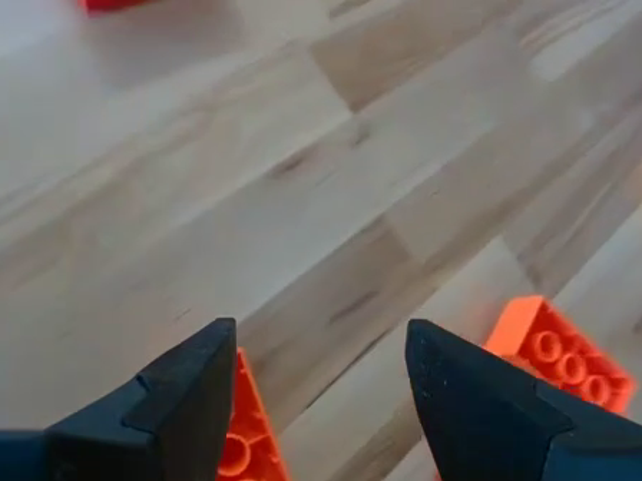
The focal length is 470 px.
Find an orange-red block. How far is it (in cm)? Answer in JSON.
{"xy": [536, 341], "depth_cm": 19.8}
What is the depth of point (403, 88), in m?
0.226
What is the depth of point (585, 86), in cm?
26.6
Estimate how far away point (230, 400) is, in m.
0.095
